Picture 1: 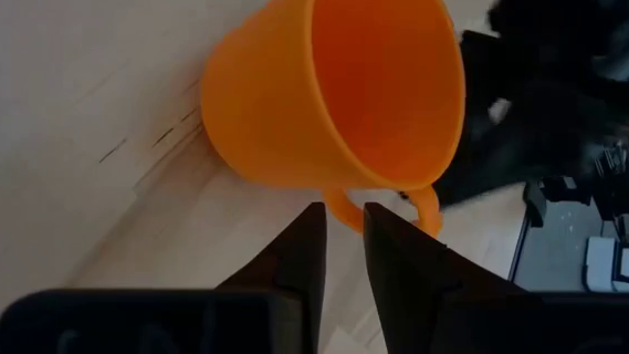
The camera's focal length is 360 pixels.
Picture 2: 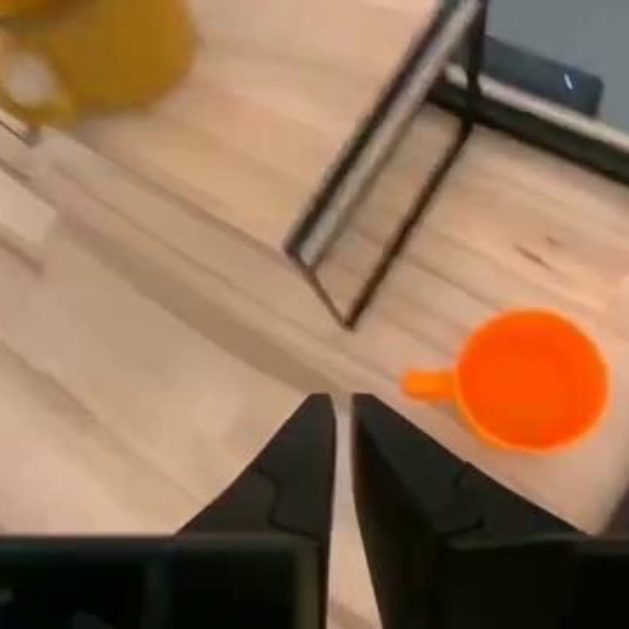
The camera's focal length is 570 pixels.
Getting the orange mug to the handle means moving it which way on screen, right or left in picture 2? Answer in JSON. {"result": "left"}
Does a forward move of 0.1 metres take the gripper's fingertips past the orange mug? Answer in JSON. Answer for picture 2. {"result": false}
